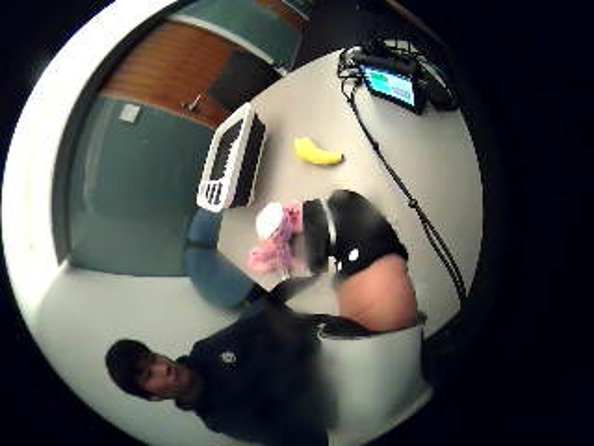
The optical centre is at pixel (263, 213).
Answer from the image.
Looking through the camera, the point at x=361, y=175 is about 23.8 cm away.
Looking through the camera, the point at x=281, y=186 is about 38.7 cm away.
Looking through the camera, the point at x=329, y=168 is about 29.1 cm away.
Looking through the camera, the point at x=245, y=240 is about 46.4 cm away.
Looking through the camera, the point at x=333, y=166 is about 28.5 cm away.
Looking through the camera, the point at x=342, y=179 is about 26.6 cm away.
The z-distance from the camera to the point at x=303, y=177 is 33.8 cm.
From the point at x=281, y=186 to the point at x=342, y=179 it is 16.5 cm.
